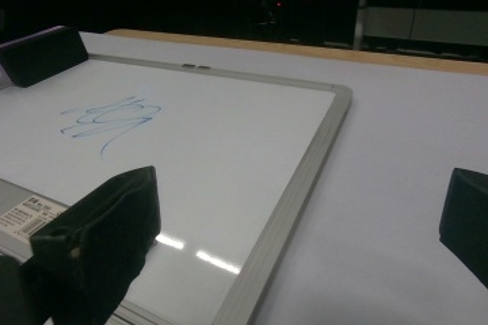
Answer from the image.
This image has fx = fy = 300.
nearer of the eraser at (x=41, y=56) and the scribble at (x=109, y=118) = the scribble
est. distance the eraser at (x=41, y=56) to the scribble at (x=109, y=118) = 185 mm
